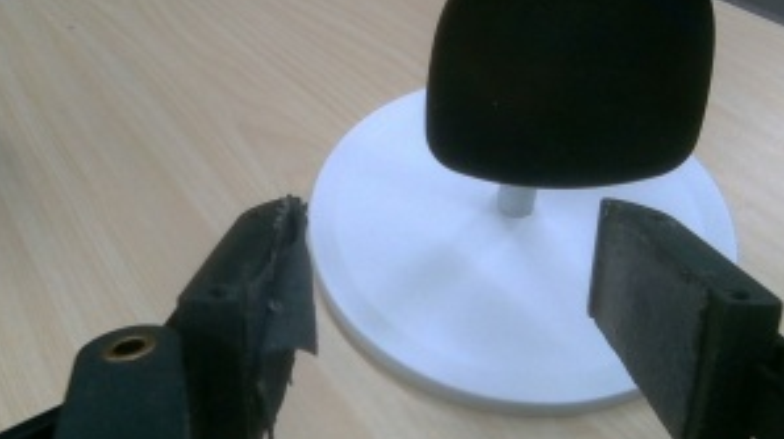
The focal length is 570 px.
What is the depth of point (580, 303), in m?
0.25
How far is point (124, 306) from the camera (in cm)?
26.9
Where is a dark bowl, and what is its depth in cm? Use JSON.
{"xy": [569, 64], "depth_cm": 15.1}
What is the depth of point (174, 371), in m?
0.06
